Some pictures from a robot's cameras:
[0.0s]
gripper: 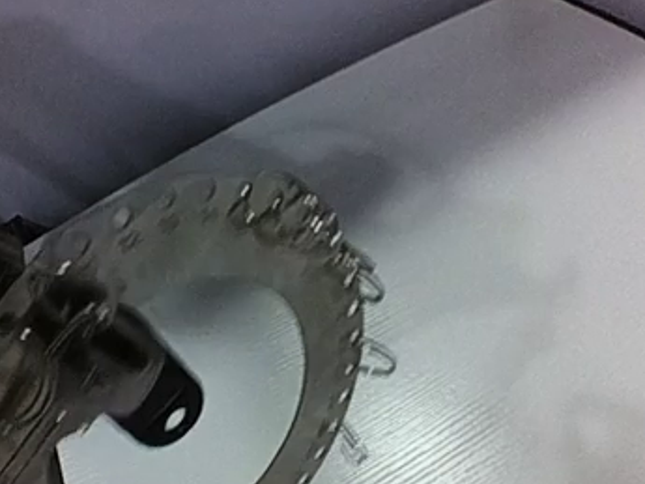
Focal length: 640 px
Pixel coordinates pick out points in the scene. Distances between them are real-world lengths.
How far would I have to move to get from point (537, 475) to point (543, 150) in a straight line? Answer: 29.5 centimeters.
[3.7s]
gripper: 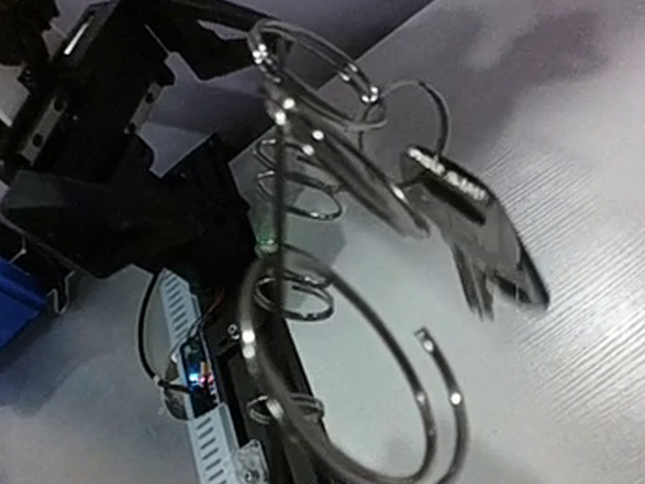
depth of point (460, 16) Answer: 64.1 centimeters.
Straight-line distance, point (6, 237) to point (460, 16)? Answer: 61.3 centimeters.
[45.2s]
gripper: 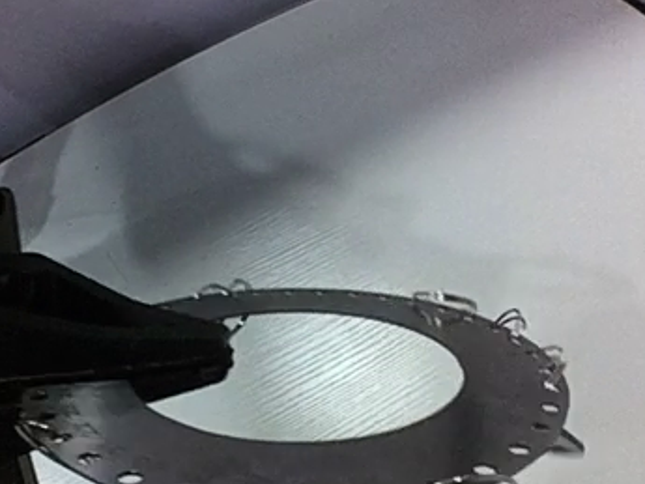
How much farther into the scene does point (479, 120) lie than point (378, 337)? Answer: 10.0 centimeters.
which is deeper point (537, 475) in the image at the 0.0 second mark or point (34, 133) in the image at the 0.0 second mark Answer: Point (34, 133) in the image at the 0.0 second mark.
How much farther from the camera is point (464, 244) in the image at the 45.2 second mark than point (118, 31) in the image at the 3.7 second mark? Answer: 19.4 centimeters.
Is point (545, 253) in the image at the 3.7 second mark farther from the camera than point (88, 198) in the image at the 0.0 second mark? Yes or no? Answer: No.
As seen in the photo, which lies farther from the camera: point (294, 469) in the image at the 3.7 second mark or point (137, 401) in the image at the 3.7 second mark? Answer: Point (137, 401) in the image at the 3.7 second mark.
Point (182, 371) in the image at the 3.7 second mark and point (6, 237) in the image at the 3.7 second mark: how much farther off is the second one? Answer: 15.4 centimeters.
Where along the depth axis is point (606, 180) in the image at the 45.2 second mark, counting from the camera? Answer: 48.6 centimeters.
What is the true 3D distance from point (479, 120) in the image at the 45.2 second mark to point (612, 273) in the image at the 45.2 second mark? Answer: 18.1 centimeters.
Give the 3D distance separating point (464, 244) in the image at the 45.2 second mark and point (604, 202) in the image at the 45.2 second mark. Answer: 12.1 centimeters.
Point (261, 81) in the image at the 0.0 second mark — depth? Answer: 75.7 centimeters.
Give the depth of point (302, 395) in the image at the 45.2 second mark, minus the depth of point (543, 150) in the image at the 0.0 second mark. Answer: -11.0 centimeters.
